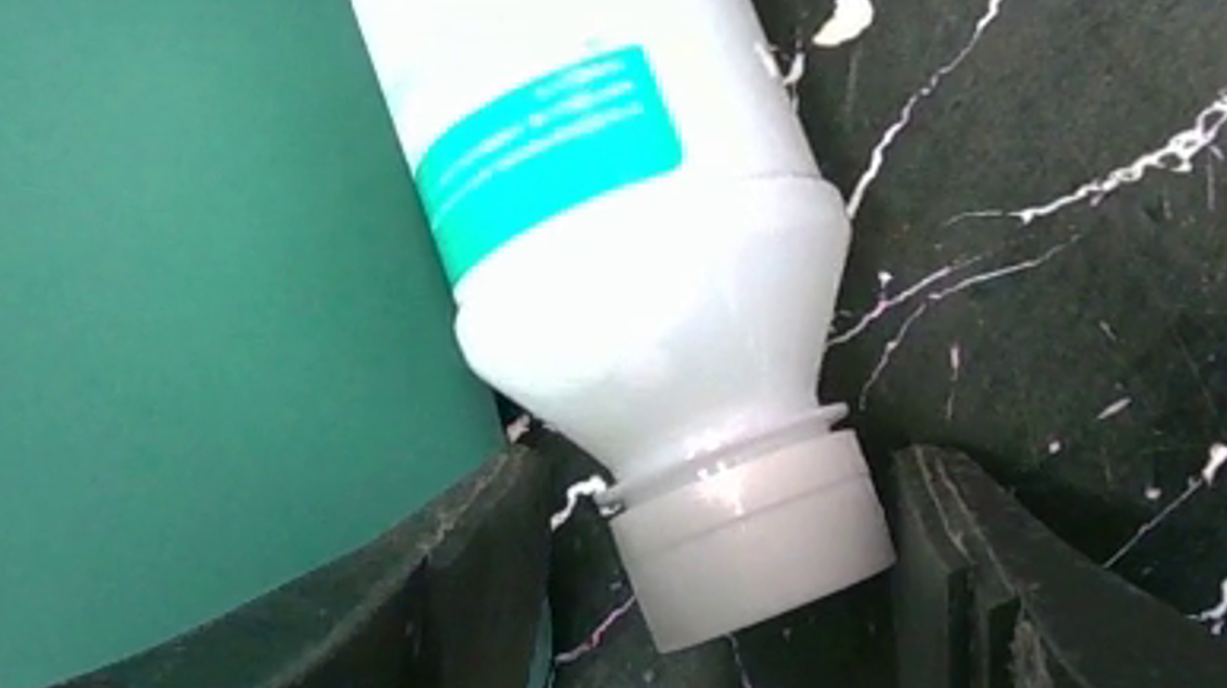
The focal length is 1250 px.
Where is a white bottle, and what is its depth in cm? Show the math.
Location: (638, 223)
Opposite edges: (434, 234), (792, 114)
Size in pixels = sqrt((792 - 434)^2 + (234 - 114)^2) = 378 px
Actual size: about 4.0 cm
Depth = focal length * actual size / size in pixels = 1250 * 4.0 / 378 = 13.2 cm
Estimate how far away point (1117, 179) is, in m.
0.142
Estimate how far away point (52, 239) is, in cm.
12.9
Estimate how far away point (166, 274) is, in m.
0.140
